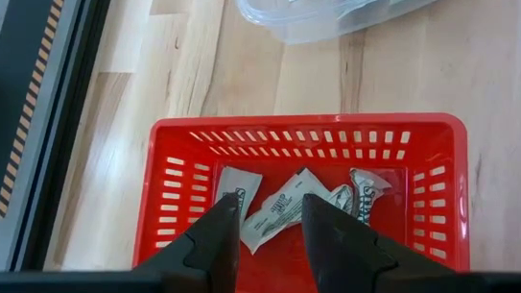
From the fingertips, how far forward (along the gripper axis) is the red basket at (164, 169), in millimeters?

Roughly 69 millimeters.

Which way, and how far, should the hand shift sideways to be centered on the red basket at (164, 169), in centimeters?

Maybe 5.6 centimeters left.

